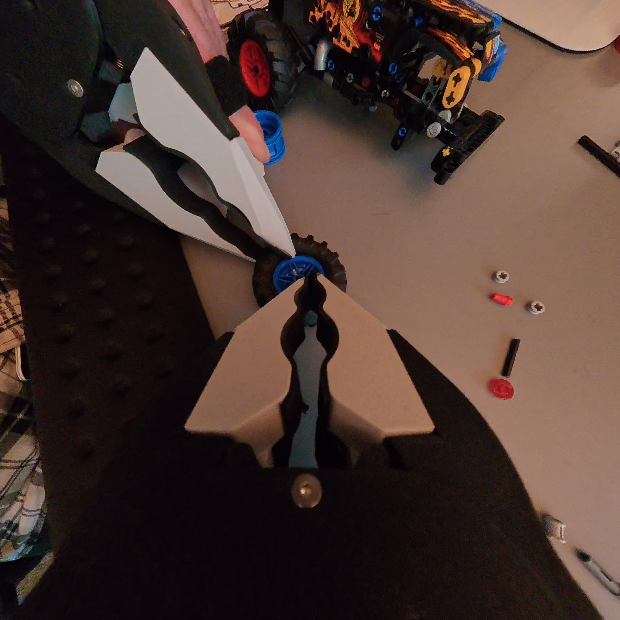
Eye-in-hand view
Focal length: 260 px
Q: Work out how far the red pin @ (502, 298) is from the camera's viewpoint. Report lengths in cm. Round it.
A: 16 centimetres.
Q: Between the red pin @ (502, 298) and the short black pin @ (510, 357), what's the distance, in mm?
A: 35 millimetres.
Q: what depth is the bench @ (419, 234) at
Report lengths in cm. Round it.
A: 18 centimetres.
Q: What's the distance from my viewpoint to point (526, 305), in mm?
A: 159 millimetres.
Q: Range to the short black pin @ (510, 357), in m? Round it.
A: 0.15 metres.
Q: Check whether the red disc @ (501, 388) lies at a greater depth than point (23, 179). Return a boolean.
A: False
